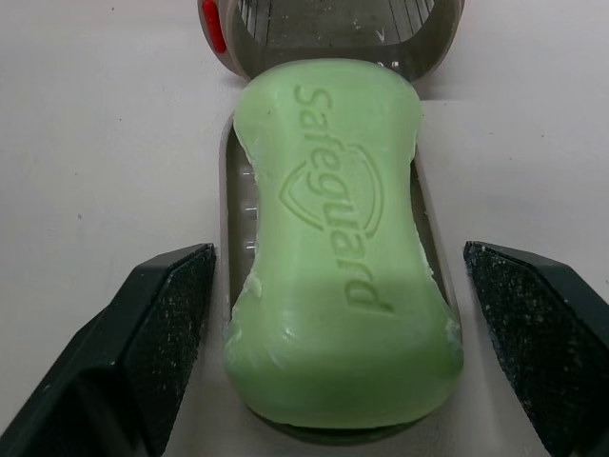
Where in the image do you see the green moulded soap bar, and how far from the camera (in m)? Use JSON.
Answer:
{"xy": [343, 239], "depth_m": 0.080}

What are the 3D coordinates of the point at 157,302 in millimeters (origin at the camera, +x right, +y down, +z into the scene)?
(-26, 13, 66)

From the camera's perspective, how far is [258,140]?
0.320 ft

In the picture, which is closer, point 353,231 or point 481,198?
point 353,231

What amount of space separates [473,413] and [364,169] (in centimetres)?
6.7

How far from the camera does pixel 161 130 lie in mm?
138

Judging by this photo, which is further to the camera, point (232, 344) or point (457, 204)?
point (457, 204)

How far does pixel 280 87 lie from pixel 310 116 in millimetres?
11

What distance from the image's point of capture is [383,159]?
91 millimetres

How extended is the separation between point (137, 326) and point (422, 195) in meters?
0.09

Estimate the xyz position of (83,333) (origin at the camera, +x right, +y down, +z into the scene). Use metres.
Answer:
(-0.037, 0.017, 0.062)

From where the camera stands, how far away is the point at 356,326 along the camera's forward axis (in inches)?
2.85

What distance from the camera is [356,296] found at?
0.07 metres

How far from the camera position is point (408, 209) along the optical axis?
0.09 m

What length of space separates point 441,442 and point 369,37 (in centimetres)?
13.2

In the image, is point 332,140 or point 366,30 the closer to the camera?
point 332,140

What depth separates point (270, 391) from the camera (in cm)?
7.1

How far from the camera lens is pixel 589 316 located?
0.199 ft
